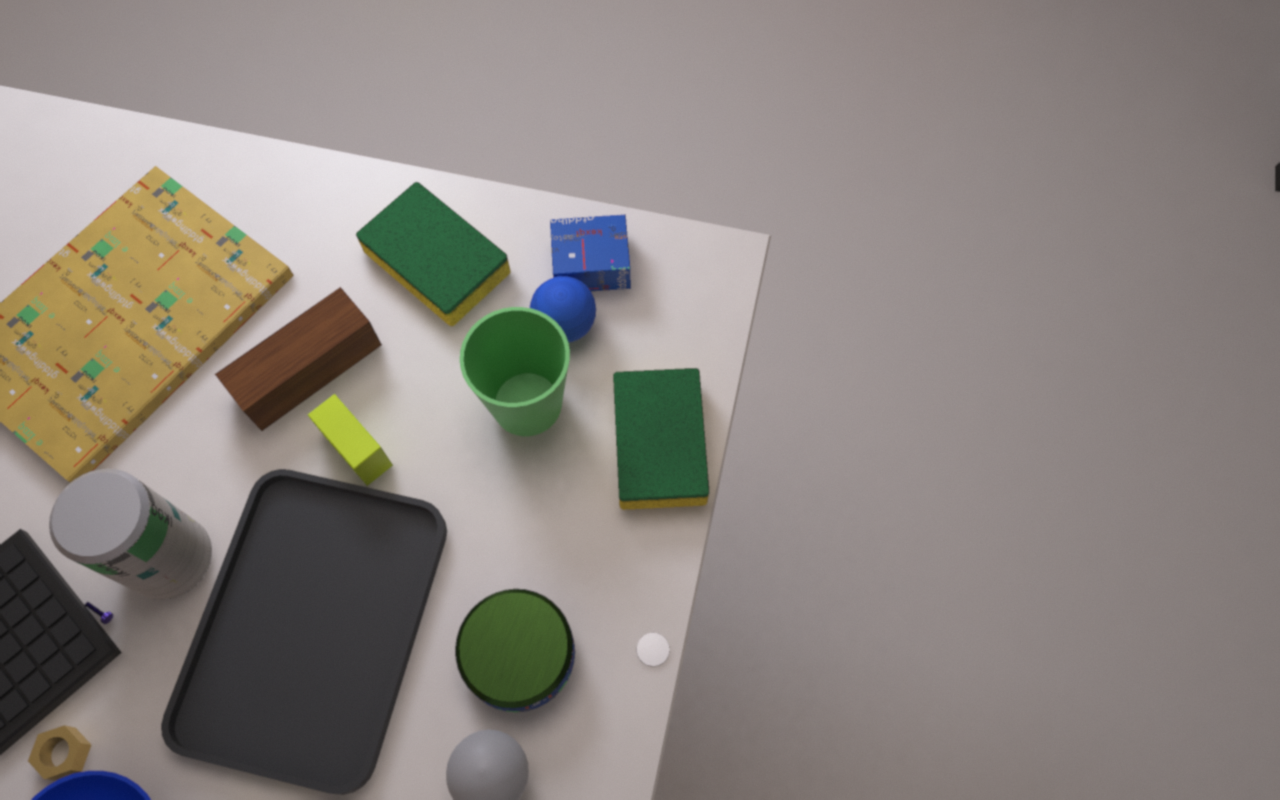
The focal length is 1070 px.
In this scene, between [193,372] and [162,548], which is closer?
[162,548]

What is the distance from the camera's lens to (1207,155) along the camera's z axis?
1.708 metres

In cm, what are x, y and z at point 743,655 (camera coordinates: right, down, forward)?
(13.7, 33.7, 140.9)

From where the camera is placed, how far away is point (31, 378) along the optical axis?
0.864 m

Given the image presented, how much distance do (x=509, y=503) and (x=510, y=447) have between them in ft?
0.154

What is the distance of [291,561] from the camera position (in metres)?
0.820

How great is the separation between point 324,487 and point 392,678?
164 millimetres

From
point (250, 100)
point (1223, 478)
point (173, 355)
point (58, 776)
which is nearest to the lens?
point (58, 776)

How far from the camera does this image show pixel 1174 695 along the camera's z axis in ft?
4.555

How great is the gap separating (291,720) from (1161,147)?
1575mm

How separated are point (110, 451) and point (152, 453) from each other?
0.107 feet

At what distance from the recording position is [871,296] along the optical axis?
161.2 centimetres

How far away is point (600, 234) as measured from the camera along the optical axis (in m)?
0.893

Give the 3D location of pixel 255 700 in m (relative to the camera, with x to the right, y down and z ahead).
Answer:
(-0.281, 0.220, 0.780)

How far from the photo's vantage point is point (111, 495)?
0.716 metres

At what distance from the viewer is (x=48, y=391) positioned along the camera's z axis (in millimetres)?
860

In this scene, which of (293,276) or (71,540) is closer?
(71,540)
